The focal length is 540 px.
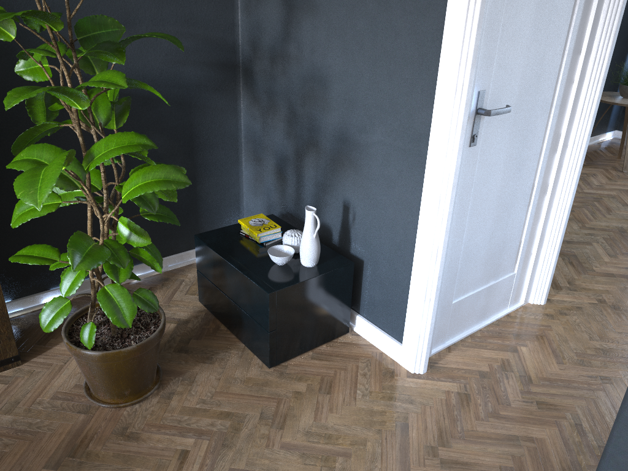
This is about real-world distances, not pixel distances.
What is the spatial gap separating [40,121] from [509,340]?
221 cm

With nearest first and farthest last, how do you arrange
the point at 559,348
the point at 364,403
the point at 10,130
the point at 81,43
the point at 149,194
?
1. the point at 149,194
2. the point at 81,43
3. the point at 364,403
4. the point at 10,130
5. the point at 559,348

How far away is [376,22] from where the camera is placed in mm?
2057

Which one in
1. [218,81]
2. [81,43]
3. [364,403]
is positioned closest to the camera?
[81,43]

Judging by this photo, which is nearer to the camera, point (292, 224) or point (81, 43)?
point (81, 43)

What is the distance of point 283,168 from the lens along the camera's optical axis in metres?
2.82

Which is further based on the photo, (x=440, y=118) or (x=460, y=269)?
(x=460, y=269)

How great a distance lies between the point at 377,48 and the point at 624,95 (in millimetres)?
3861

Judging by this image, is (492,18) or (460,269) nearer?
(492,18)

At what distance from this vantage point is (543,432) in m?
2.08

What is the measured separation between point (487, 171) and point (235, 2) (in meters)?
1.53

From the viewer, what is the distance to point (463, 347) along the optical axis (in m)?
2.53

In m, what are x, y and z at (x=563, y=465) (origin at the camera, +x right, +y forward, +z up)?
(0.89, 1.94, -0.79)

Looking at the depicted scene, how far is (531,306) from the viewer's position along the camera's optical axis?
9.42 feet

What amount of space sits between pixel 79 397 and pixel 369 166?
150 centimetres

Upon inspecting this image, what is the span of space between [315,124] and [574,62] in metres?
1.14

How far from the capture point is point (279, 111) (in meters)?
2.72

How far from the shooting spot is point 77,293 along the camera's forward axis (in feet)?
9.18

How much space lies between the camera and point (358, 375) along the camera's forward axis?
233 cm

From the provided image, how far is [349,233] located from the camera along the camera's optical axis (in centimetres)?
252

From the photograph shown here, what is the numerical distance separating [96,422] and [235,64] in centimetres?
186

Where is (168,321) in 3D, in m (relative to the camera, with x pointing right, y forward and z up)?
(-0.70, 2.64, -0.38)

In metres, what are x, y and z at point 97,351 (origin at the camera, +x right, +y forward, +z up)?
(-0.77, 1.94, -0.38)
